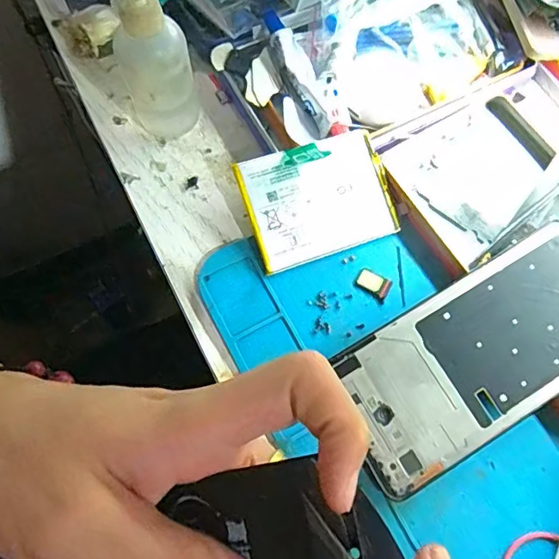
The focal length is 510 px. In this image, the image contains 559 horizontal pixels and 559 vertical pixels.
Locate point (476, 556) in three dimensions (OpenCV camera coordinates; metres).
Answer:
(0.087, 0.121, 0.230)

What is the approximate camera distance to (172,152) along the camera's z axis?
304mm

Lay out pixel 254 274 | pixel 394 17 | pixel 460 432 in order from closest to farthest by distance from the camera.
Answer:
pixel 460 432, pixel 254 274, pixel 394 17

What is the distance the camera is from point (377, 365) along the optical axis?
25.1cm

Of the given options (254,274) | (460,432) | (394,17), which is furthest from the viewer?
(394,17)

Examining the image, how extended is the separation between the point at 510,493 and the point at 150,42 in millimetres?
274

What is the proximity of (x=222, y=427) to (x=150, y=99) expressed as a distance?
0.600 feet

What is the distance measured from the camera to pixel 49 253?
1.049 meters

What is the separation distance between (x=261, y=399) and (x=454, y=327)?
125 mm

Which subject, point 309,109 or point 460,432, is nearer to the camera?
point 460,432

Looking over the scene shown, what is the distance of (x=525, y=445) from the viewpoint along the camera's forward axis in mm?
246

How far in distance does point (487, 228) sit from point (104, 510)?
0.757 feet

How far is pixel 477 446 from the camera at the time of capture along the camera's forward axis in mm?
237

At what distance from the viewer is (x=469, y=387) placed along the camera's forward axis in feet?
0.800

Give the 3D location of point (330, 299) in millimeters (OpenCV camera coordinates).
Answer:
(28, 10, 272)

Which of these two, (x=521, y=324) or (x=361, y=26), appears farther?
(x=361, y=26)

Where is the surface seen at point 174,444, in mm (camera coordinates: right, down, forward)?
(-33, 51, 169)

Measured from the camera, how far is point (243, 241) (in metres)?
0.283

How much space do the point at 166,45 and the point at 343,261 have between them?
14.3 centimetres

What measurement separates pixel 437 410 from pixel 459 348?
0.032 meters

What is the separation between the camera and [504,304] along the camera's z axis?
250 millimetres

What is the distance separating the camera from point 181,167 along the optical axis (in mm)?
300

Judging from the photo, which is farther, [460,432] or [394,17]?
[394,17]
